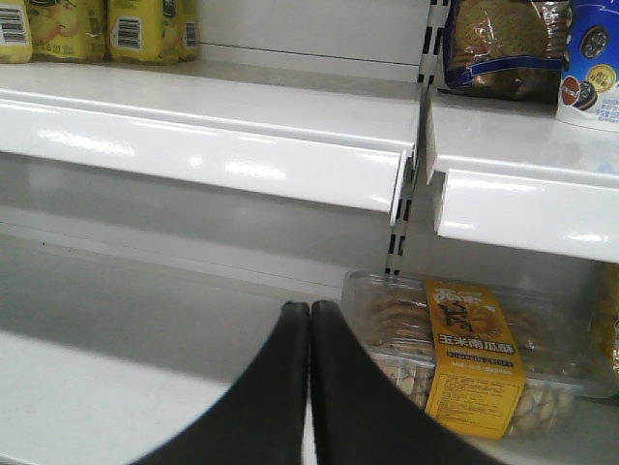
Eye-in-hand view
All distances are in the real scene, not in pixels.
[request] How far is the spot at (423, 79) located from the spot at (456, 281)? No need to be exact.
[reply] Approximately 25 cm.
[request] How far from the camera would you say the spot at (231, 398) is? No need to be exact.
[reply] Approximately 8 cm.
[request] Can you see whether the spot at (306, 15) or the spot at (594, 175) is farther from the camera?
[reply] The spot at (306, 15).
